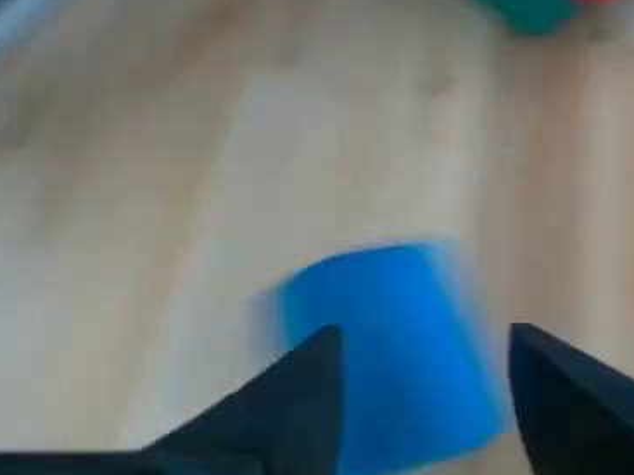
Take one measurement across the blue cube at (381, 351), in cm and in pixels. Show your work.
True span ≈ 5.2 cm
Endpoints: (343, 255), (427, 463)
Apparent span = √((427 - 343)² + (463 - 255)²) = 224 px
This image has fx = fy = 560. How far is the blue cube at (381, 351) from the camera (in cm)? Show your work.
Depth = focal length · true span / apparent span = 560 · 5.2 / 224 = 13.0 cm
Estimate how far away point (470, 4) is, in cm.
23.0
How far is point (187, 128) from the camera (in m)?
0.212
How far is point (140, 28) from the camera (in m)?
0.236
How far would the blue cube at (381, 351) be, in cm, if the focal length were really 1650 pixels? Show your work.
Depth = focal length · true span / apparent span = 1650 · 5.2 / 224 = 38.3 cm
